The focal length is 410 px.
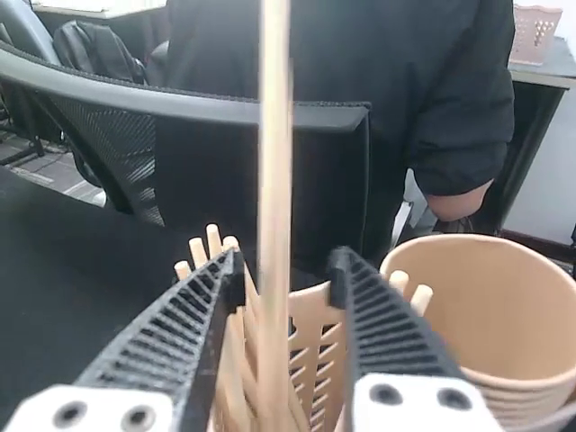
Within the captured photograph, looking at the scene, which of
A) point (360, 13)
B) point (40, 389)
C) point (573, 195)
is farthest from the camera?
point (573, 195)

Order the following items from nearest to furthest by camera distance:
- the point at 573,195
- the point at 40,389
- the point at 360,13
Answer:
the point at 40,389
the point at 360,13
the point at 573,195

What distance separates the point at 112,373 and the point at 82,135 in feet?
1.33

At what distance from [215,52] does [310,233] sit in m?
0.22

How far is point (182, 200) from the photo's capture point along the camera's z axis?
463 mm

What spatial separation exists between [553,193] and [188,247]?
4.700ft

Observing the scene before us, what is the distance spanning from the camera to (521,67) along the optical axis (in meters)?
1.07

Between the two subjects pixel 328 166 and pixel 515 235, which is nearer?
pixel 328 166

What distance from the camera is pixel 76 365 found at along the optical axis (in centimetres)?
31.4

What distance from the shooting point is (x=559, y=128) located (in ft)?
4.31

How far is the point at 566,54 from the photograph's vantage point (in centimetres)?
117.0

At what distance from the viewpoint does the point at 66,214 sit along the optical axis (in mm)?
464

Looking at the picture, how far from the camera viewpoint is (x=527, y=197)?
1462 millimetres

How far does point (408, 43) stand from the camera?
398 mm

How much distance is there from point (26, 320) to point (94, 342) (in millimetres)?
67

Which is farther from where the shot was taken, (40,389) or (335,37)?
(335,37)

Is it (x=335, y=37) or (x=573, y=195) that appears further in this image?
(x=573, y=195)

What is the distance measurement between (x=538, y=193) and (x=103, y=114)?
1485 mm

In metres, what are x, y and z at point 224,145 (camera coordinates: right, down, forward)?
(-0.057, -0.066, 0.398)

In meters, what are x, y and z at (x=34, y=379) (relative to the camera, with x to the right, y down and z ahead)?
(-0.185, 0.124, 0.303)

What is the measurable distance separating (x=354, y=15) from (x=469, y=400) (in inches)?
15.11

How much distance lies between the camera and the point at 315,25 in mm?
394

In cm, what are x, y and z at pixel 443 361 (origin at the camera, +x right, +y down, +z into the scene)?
(3.4, 3.2, 8.7)
